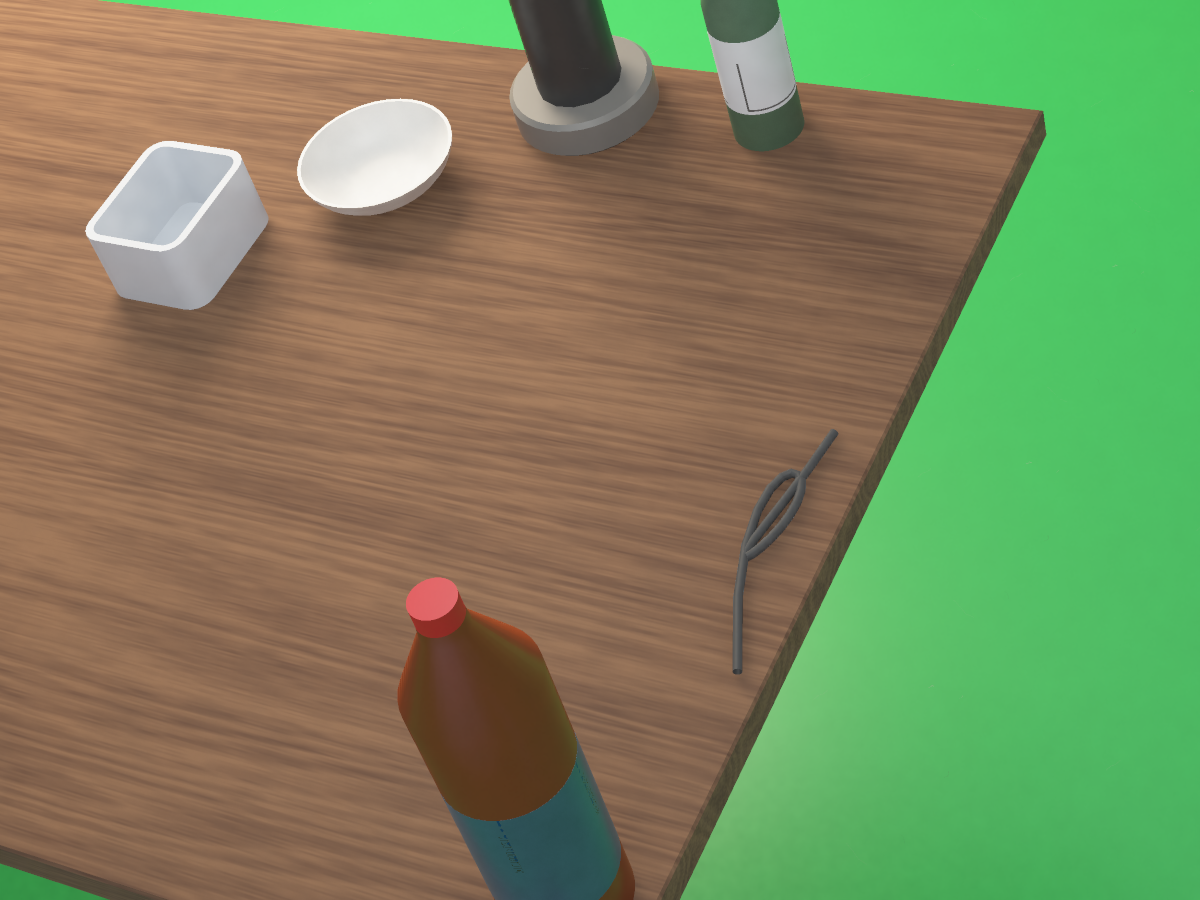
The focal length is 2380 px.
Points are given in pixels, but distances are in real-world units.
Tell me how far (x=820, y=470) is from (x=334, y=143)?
0.600 metres

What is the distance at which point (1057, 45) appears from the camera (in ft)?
9.669

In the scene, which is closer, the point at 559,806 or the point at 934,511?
the point at 559,806

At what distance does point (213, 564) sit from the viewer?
1.808 m

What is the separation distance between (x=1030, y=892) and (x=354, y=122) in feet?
3.033

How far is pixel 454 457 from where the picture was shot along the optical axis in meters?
1.823

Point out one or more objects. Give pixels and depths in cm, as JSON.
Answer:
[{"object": "bottle", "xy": [506, 755], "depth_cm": 135.4}, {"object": "bowl", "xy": [376, 157], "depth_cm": 208.3}]

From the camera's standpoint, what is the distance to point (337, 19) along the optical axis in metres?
3.345

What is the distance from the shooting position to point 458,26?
3267 mm

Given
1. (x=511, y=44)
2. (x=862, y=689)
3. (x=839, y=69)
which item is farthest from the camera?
(x=511, y=44)

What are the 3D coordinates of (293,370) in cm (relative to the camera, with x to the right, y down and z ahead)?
(-24.8, -6.4, 193.1)

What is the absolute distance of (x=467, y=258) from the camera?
1.972 meters

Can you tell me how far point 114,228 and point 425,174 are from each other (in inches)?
10.58

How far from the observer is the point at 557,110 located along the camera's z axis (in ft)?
6.619

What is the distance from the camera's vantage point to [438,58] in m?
2.164

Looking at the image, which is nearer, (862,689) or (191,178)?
(191,178)

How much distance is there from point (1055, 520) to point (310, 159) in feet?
2.889

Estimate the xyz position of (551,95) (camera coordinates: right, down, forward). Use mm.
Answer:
(-41, -299, 2014)
